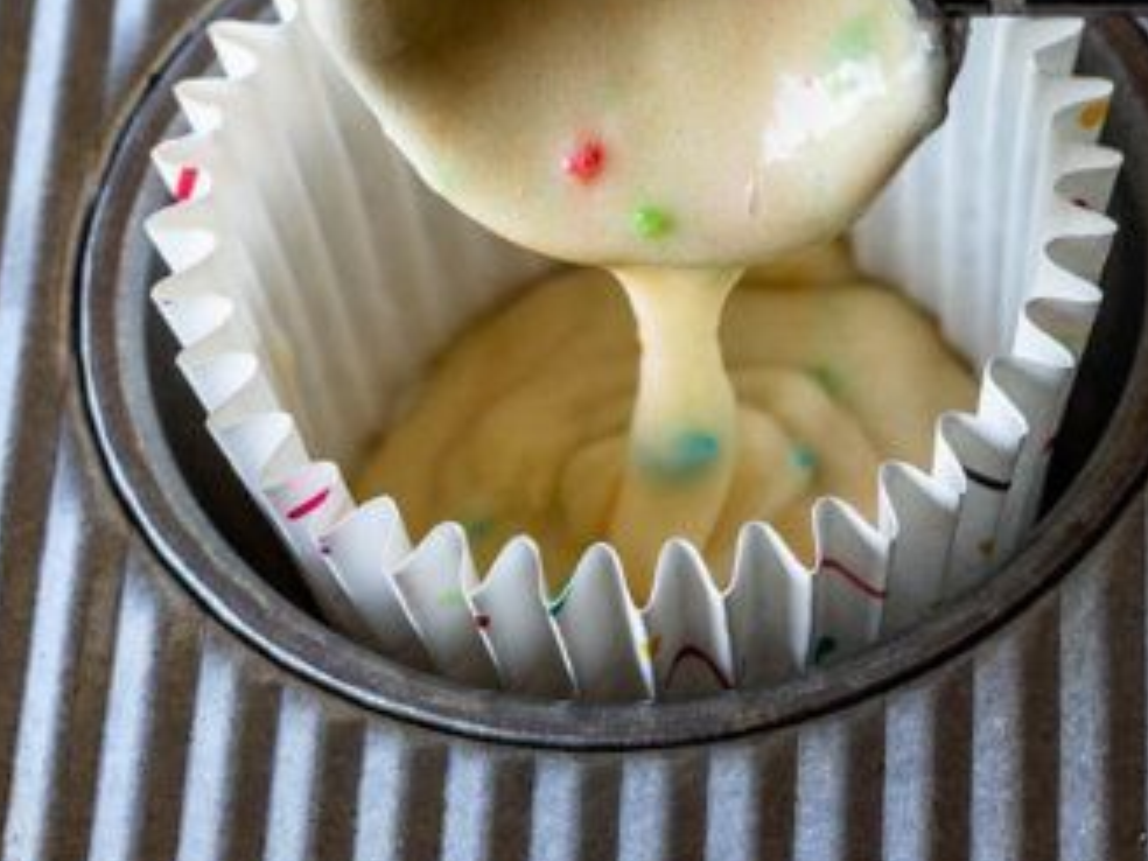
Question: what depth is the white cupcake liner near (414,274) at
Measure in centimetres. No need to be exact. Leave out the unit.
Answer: 58

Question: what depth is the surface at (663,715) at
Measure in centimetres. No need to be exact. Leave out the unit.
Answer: 54

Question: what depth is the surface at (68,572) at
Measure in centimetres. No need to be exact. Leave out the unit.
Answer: 55

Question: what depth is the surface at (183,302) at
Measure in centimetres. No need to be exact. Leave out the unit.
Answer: 55

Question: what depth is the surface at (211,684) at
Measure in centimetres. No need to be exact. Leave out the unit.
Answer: 54

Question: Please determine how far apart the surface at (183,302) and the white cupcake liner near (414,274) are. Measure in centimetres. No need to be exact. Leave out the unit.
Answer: 4

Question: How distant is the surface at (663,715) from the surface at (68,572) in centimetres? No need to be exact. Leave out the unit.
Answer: 4

